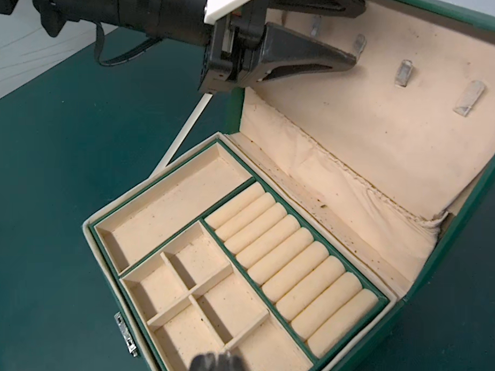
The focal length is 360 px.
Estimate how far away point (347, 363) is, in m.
0.259
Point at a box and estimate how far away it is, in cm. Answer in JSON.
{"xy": [267, 253], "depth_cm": 31.5}
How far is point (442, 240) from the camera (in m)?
0.246
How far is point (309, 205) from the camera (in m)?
0.332
